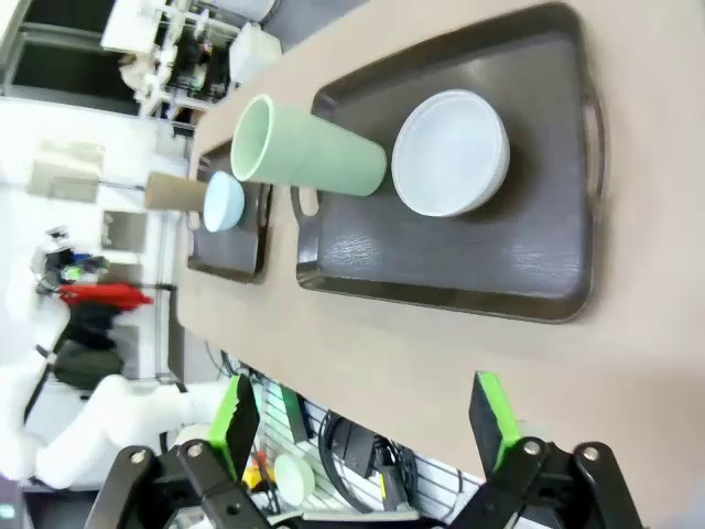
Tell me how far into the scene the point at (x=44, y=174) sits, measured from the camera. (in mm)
3123

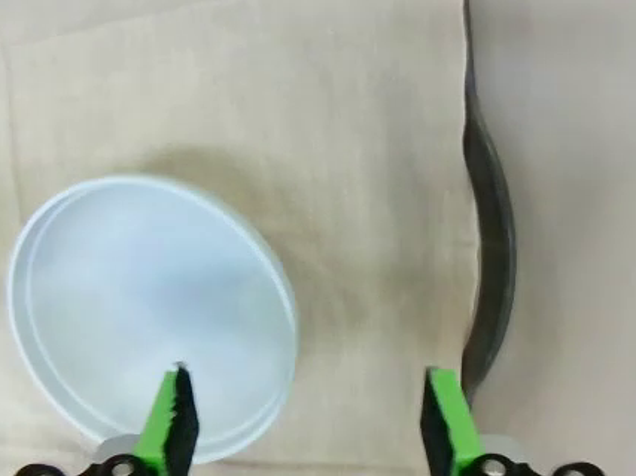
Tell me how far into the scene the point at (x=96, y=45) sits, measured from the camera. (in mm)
202

